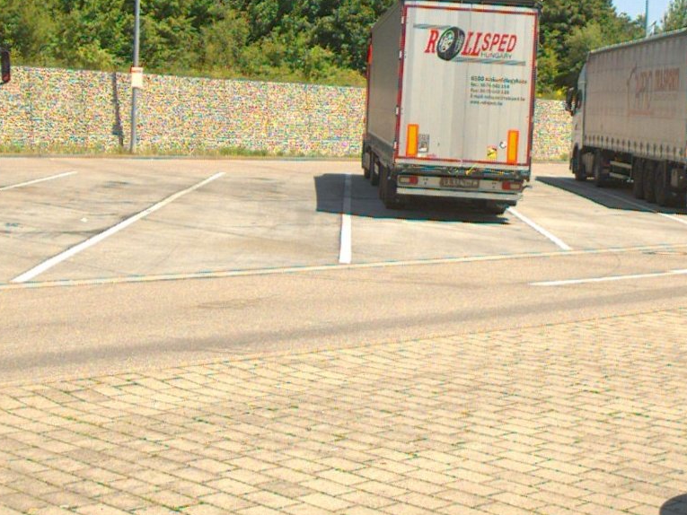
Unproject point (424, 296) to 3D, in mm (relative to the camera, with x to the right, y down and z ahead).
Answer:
(818, 375, 14725)

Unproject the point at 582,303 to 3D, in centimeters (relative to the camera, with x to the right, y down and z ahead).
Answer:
(229, 42, 1392)

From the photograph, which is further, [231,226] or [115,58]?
[115,58]

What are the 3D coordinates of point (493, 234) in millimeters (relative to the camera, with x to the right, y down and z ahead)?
(2516, -369, 24294)

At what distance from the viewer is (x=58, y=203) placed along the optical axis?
26.4m

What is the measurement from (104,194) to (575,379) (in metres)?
21.7

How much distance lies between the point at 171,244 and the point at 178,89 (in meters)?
30.5

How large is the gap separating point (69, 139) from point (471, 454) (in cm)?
4141

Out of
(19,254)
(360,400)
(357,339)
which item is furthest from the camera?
(19,254)

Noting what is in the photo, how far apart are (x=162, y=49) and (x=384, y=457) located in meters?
46.6

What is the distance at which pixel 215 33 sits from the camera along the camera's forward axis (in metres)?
53.9

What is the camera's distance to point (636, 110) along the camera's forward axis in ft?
123

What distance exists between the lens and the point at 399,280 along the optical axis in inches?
652

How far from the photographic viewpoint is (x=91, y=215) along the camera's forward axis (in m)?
24.1

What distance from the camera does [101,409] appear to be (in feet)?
24.8

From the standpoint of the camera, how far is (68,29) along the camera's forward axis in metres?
49.9

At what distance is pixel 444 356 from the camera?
31.6 feet

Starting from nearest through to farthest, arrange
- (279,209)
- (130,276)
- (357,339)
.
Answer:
(357,339) < (130,276) < (279,209)

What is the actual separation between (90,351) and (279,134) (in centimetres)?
4336

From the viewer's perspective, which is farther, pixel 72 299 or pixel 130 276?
pixel 130 276

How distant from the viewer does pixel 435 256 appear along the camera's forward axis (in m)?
20.4

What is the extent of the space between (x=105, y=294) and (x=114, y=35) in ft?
123
